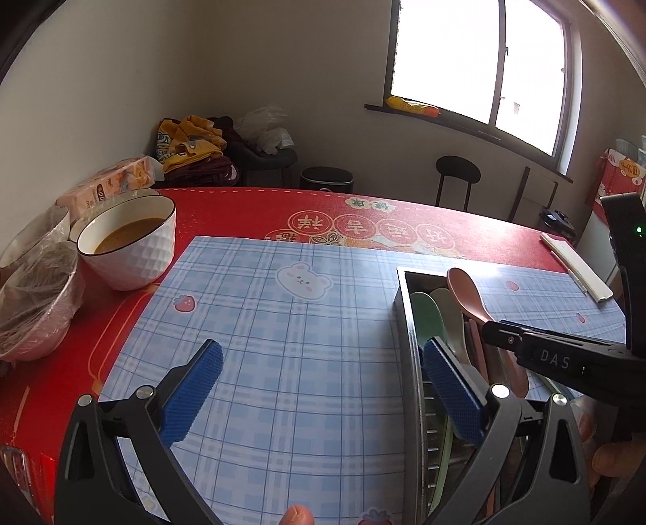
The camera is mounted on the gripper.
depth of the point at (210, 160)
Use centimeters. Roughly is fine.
The camera is 63 centimeters from the point at (210, 160).
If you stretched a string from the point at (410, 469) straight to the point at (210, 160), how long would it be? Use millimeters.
Roughly 778 millimeters.
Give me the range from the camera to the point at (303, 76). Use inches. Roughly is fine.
Approximately 34 inches.
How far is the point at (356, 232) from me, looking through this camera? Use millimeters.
Roughly 387 millimeters from the viewpoint.
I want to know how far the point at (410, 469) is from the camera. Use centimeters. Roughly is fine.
Roughly 12 centimeters from the viewpoint.
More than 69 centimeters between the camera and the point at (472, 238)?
No
